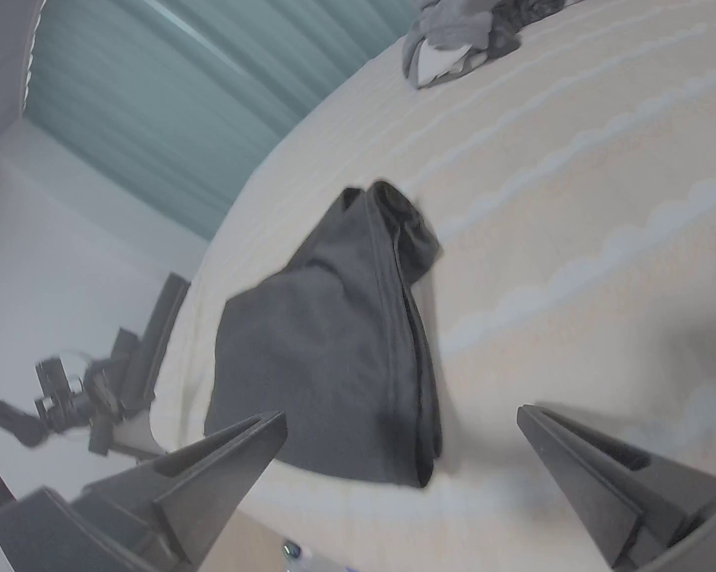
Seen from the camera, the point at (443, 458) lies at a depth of 10 cm.
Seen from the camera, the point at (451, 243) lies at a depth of 16 cm.
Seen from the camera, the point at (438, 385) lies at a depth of 12 cm.
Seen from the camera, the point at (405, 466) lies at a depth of 10 cm.
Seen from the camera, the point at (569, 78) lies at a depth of 13 cm.
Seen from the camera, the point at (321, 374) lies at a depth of 16 cm.
